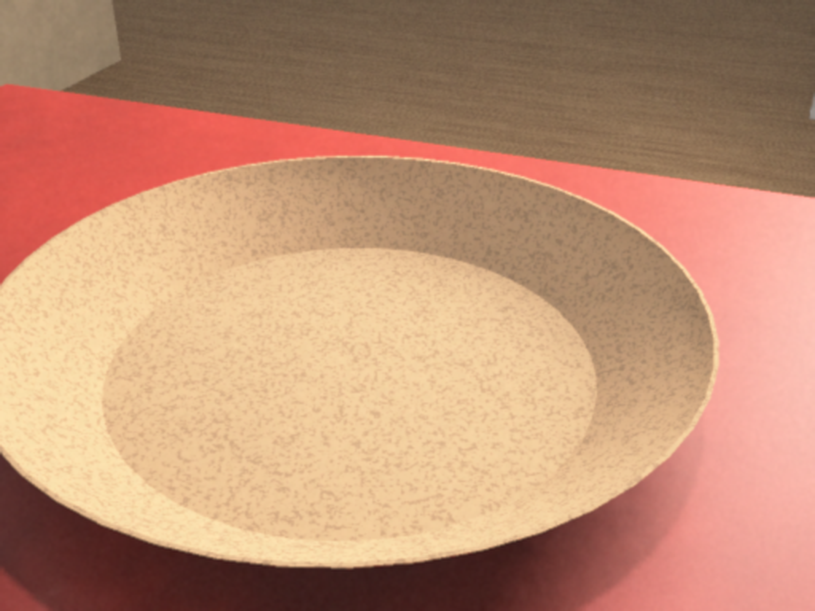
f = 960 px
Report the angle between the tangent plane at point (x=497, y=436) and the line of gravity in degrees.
Around 90°

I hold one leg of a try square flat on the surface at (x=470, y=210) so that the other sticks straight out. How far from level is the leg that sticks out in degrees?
Around 52°

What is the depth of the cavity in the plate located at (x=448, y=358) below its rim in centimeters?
Around 3.2 cm

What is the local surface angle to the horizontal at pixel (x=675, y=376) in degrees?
Around 40°

